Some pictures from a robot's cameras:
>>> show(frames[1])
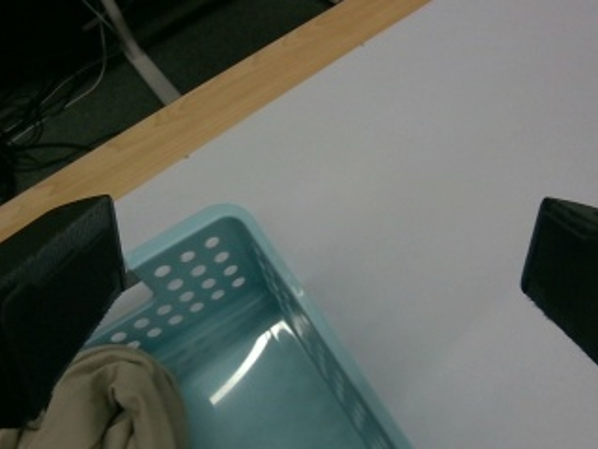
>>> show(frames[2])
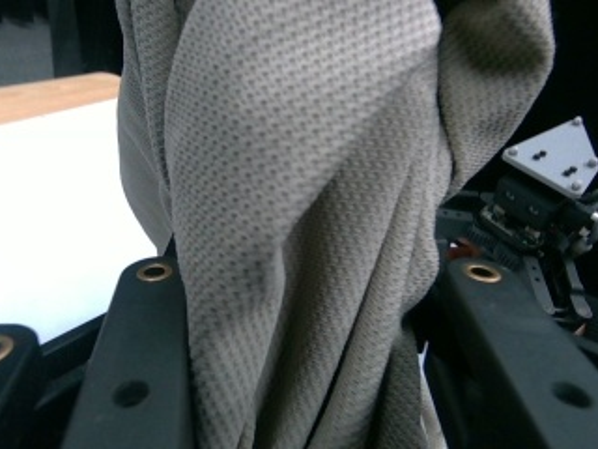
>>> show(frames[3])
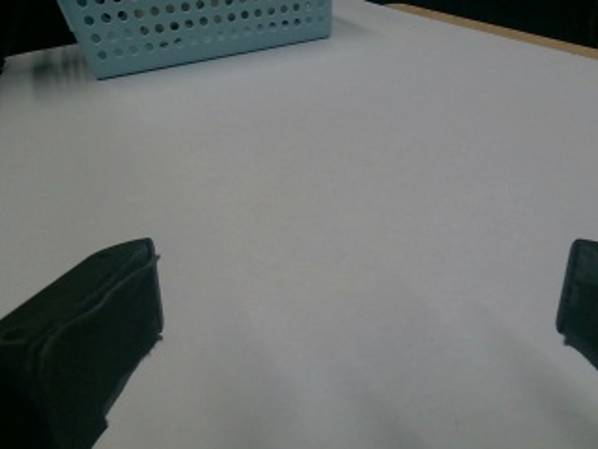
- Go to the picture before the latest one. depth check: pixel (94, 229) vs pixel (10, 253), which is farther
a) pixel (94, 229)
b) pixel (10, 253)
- a
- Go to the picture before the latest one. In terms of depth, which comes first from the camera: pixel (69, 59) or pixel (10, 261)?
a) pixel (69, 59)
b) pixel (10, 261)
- b
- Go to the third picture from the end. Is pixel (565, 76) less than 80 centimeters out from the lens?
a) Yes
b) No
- a
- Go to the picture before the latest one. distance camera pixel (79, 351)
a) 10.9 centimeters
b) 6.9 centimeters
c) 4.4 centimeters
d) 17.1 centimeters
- b
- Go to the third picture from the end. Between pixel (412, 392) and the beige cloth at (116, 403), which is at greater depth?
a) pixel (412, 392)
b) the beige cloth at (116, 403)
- a
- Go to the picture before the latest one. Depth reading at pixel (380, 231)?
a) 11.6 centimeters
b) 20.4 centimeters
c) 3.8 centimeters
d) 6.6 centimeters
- d
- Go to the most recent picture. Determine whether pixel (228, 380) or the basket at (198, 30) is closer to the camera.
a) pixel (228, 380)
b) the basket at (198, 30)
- a
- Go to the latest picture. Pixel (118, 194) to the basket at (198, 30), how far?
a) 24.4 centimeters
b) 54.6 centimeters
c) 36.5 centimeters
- a
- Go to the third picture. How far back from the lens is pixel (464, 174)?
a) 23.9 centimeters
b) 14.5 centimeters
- a
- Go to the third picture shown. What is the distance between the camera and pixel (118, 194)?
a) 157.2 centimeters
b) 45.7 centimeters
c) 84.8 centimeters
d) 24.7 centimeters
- d
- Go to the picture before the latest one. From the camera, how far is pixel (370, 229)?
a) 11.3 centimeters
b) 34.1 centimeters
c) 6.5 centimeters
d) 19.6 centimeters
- c
